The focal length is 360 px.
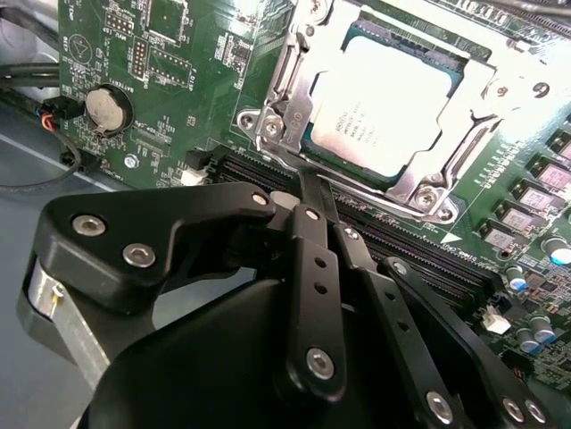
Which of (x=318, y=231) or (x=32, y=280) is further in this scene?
(x=318, y=231)

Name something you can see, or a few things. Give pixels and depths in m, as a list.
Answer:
- green motherboard (192,63): 0.149 m

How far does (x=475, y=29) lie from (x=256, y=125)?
3.41 inches

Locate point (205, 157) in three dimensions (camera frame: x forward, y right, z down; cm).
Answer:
(15.3, -3.4, -2.4)

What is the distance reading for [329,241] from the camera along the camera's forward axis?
0.123 m

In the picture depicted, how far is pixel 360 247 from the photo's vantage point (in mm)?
120

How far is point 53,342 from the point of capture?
0.076 meters

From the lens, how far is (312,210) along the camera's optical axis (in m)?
0.121

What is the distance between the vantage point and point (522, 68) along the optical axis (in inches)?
4.59

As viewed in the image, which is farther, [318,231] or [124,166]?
[124,166]

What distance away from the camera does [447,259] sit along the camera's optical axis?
0.516 ft

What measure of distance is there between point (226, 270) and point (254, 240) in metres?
0.014

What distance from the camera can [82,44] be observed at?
0.159 meters

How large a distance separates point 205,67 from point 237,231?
82 mm

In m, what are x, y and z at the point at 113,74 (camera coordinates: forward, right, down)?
(0.162, -0.078, -0.064)

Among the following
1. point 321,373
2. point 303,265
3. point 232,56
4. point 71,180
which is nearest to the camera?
point 321,373

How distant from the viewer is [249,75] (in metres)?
0.145

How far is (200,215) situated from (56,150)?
153 millimetres
